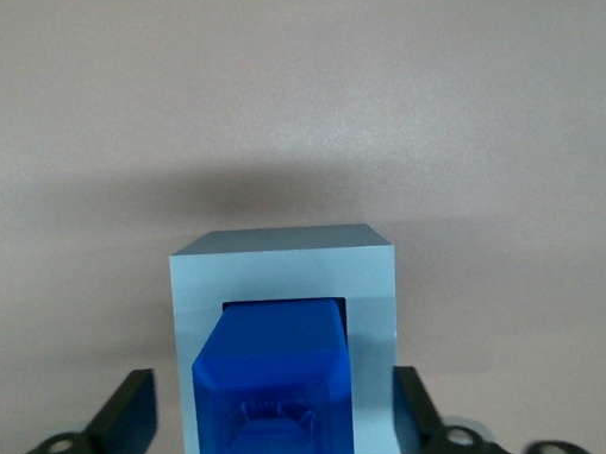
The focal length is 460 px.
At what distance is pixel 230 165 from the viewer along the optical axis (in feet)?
0.847

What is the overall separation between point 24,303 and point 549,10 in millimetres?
342

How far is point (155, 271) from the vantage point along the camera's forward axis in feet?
0.869

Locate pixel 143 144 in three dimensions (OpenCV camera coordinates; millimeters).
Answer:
(-90, -47, 257)

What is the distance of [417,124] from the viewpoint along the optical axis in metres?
0.255

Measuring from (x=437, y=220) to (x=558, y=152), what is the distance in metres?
0.079

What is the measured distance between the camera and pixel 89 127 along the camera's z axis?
25.6 cm

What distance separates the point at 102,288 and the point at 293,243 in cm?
13.1

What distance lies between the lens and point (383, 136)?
0.256 meters

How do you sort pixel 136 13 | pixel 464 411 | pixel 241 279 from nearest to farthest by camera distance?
pixel 241 279 < pixel 136 13 < pixel 464 411

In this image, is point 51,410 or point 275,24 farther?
point 51,410

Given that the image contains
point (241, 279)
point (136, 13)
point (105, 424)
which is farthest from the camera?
point (136, 13)

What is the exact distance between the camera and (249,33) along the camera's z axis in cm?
25.0

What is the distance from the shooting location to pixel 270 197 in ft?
0.853

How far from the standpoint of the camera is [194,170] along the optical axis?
0.259 metres

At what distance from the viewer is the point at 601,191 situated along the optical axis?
0.848ft

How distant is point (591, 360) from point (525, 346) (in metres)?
0.040

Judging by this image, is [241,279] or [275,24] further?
[275,24]

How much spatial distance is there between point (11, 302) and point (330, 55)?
23.2 centimetres

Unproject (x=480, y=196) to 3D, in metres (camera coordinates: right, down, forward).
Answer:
(0.101, -0.017, 0.259)

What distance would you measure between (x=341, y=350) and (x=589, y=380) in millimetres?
210

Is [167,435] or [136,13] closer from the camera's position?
[136,13]

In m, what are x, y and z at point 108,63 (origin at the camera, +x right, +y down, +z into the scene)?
(-0.108, -0.091, 0.252)
